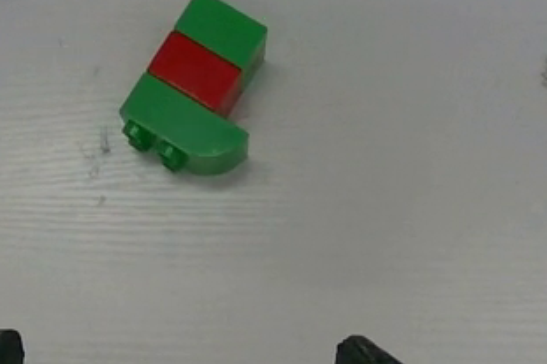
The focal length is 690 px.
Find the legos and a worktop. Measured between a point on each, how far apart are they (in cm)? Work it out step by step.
Legos: pixel (197, 87), depth ≈ 25.8 cm
Worktop: pixel (523, 276), depth ≈ 27.9 cm
Offset across the image ≈ 15.0 cm
Depth offset = 27.9 - 25.8 = 2.1 cm
Total distance = √(offset across the image² + depth offset²) = √(15.0² + 2.1²) = 15.1 cm
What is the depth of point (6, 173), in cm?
29.1
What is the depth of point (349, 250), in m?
0.282
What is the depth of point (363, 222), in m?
0.283
